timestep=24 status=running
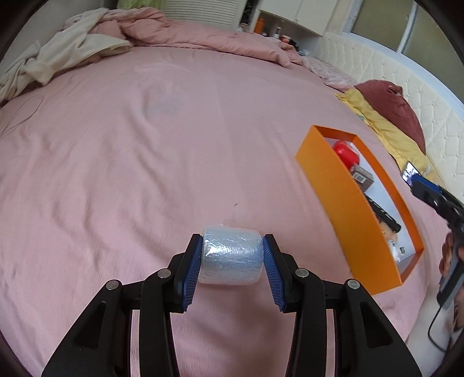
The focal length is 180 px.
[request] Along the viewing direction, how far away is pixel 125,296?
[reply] Close to 62 mm.
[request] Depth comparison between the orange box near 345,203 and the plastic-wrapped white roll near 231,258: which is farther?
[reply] The orange box sits farther back.
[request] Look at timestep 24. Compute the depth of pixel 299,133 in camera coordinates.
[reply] The camera is 319 mm from pixel 299,133.
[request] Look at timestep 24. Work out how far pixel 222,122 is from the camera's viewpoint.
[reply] About 274 mm from the camera.
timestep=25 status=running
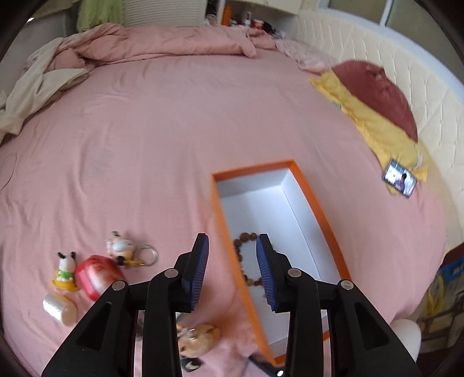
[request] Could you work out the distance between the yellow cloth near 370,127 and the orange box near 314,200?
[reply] Best guess: 502 mm.
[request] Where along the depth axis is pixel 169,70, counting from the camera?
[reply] Approximately 526 mm.
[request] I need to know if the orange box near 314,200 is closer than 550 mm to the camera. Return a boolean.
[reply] true
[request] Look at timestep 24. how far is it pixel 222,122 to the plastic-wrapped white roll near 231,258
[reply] It's about 229 mm.
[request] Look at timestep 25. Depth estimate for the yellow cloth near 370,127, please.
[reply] About 450 mm.
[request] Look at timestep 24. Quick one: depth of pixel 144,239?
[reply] Close to 140 mm.
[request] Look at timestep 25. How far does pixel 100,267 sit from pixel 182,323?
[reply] It's about 122 mm.
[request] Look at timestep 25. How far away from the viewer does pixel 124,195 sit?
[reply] About 255 mm.
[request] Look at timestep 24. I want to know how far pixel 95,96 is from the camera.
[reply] It's 252 mm away.
